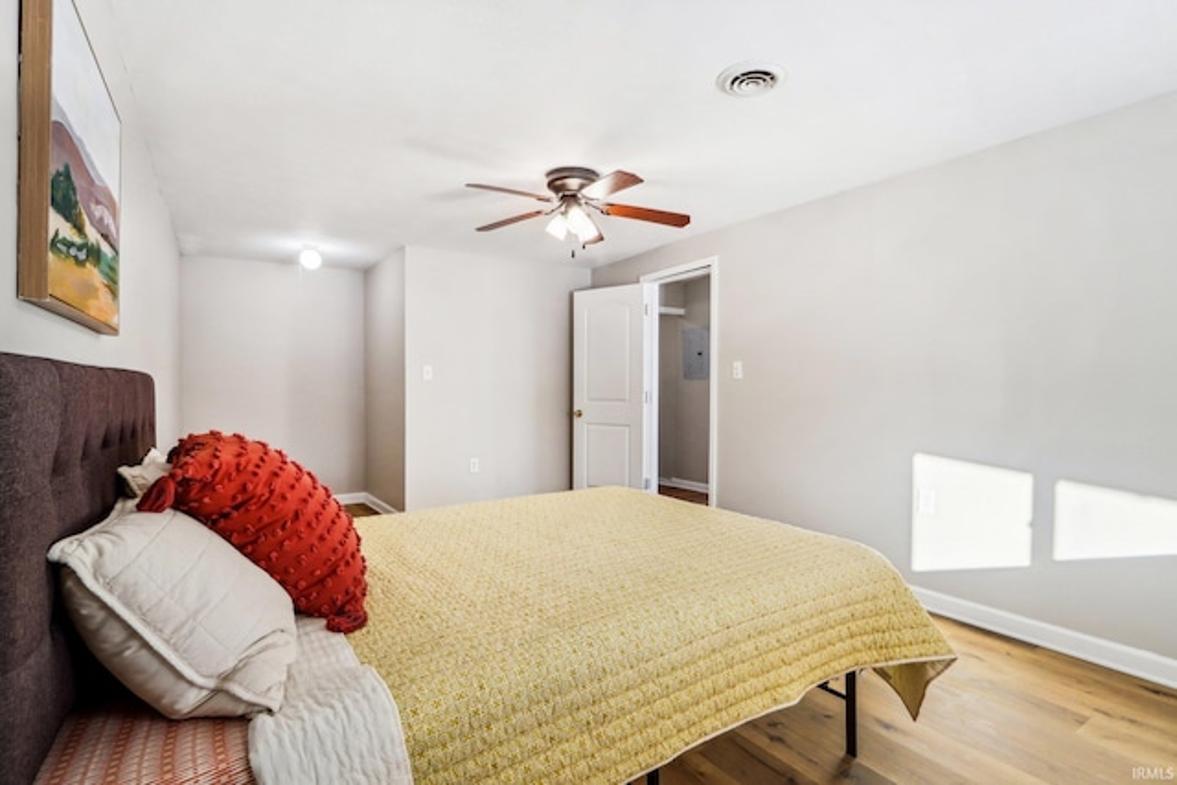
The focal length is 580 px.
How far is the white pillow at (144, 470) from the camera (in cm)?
122.7
